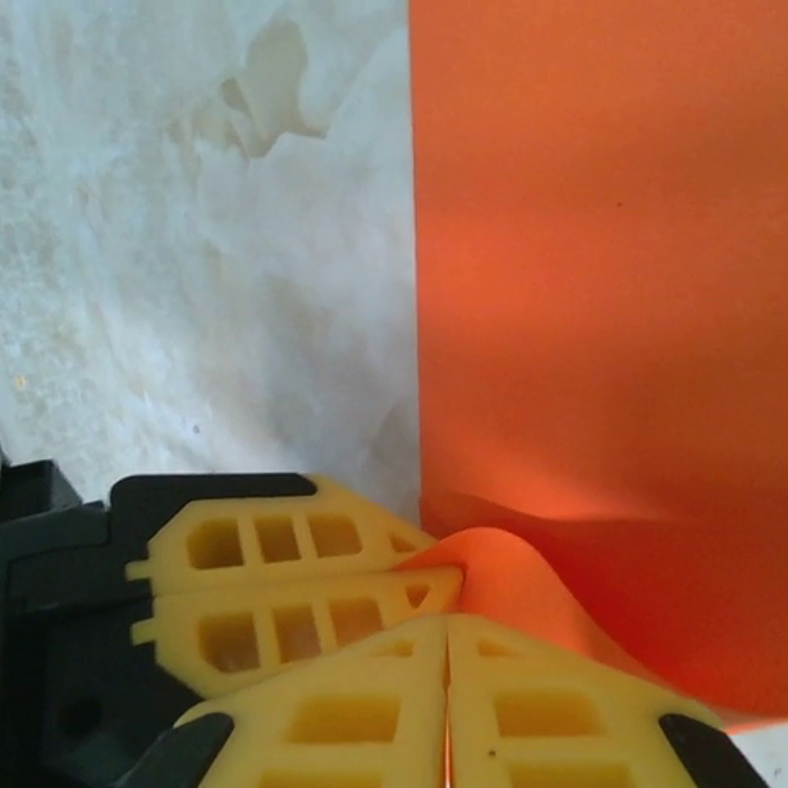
The approach-axis offset between the TCP and the orange paper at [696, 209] is 22 mm.
With respect to the fingers, the orange paper is located on the right.
